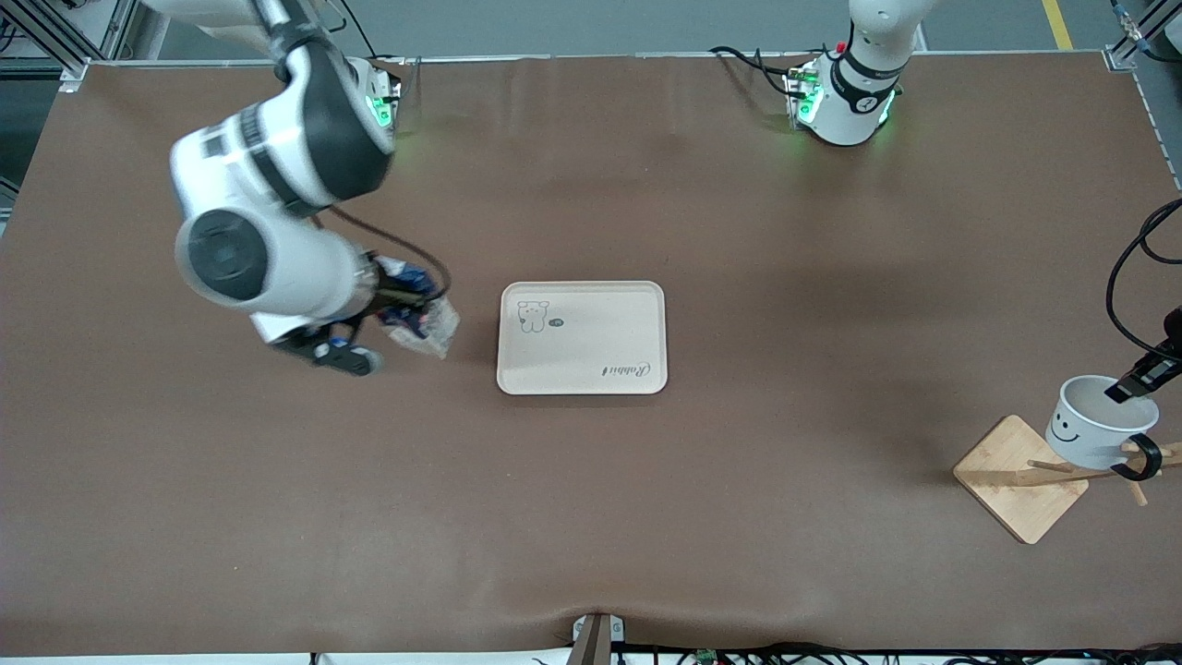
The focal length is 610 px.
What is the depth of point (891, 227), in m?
1.193
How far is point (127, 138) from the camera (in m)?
1.312
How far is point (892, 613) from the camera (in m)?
0.954
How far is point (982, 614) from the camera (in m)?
0.952
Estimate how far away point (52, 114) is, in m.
1.330
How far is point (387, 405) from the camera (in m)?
1.088
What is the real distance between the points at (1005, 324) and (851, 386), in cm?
32.3
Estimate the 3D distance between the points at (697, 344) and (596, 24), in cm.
182.6
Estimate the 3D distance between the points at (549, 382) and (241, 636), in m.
0.632
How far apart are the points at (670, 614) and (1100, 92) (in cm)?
141.1
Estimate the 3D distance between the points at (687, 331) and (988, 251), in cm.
61.2
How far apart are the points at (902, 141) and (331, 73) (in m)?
1.160
